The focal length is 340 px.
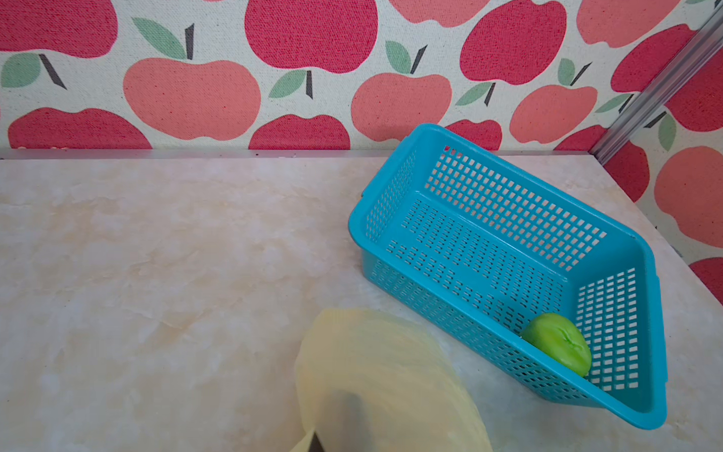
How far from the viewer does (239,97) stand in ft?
1.671

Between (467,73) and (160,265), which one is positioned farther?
(467,73)

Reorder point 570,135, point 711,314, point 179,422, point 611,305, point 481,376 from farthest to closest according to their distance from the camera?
point 570,135 > point 711,314 > point 611,305 > point 481,376 > point 179,422

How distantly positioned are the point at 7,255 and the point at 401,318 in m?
0.471

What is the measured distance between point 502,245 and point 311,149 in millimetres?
362

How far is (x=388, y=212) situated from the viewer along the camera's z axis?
0.498 m

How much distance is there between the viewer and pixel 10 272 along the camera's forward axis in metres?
0.360

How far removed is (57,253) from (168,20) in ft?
0.980

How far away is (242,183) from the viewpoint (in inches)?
20.12

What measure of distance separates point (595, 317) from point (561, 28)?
0.430 metres

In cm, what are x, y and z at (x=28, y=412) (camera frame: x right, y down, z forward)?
(-30.8, 16.1, 29.9)

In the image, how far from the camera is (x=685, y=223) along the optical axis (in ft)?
2.312

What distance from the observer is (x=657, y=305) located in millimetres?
419

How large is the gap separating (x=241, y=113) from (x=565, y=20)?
21.36 inches

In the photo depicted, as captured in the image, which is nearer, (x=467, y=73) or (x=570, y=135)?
(x=467, y=73)

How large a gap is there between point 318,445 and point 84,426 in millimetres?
368

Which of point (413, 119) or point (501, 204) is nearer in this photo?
point (501, 204)

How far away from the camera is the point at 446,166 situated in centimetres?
55.1

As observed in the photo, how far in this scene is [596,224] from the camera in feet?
1.646

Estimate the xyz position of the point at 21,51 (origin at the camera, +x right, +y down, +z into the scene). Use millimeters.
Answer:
(-418, -200, 386)

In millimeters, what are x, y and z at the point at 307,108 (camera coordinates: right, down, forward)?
(-92, -183, 557)

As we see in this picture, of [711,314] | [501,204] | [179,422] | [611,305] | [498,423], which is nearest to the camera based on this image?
[179,422]

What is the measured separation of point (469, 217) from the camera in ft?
1.886
